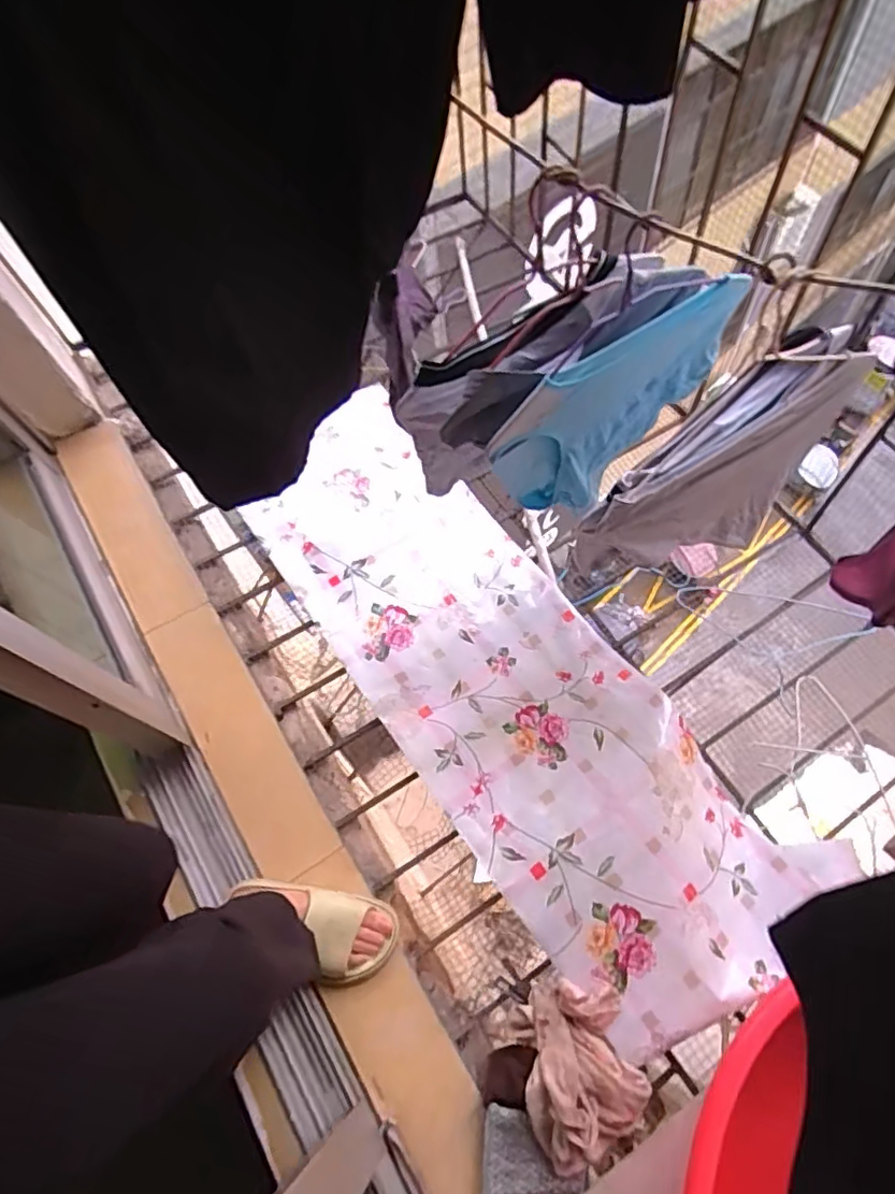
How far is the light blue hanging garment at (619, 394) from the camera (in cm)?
84.9
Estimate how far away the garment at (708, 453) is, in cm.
81.8
